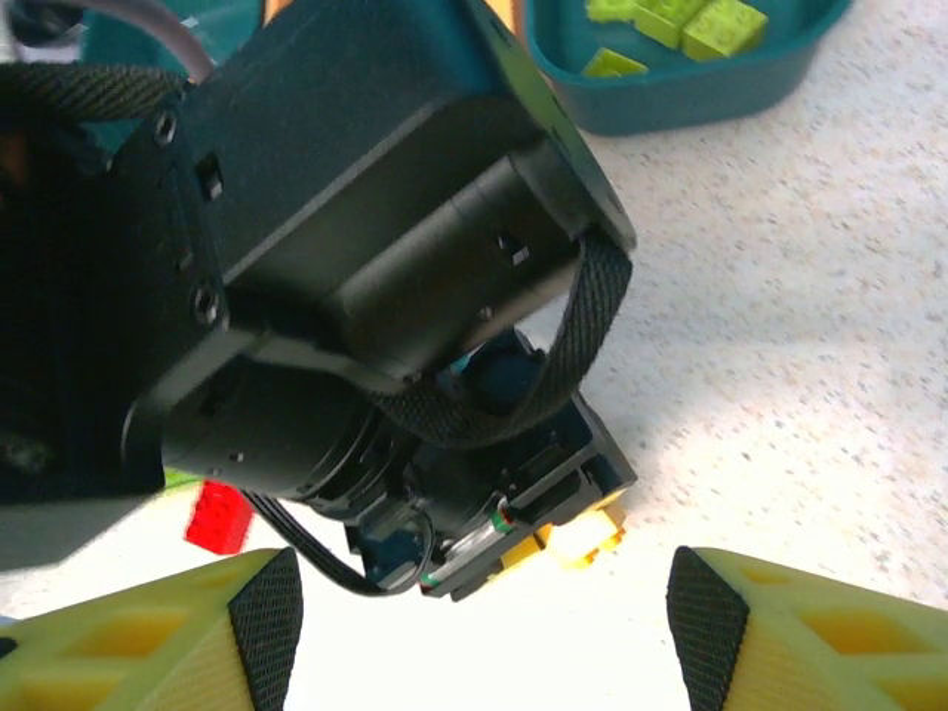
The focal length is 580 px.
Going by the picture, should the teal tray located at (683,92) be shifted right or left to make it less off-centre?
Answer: left
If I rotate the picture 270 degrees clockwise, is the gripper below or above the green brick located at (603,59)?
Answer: below
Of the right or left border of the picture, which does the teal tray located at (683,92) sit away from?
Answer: left
